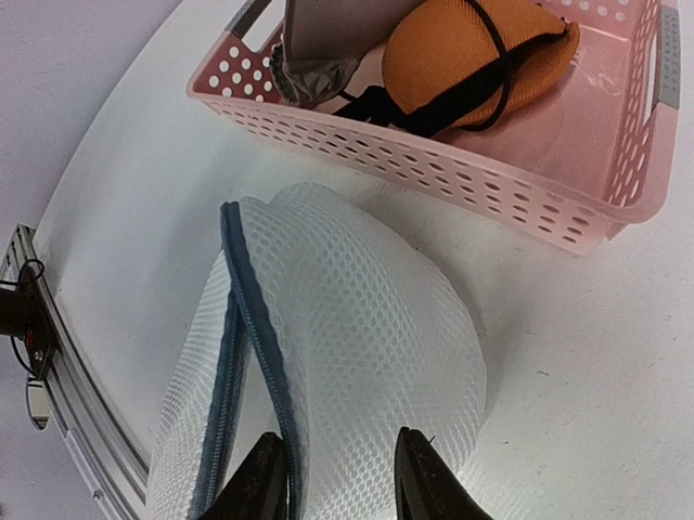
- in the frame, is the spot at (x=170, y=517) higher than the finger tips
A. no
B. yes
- A
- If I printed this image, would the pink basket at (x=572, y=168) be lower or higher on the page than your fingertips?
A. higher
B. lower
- A
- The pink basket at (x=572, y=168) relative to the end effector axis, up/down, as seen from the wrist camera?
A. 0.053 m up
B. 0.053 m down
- A
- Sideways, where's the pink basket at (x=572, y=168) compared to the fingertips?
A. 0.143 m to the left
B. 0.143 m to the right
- B
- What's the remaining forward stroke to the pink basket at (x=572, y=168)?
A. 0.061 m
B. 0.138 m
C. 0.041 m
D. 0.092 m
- B
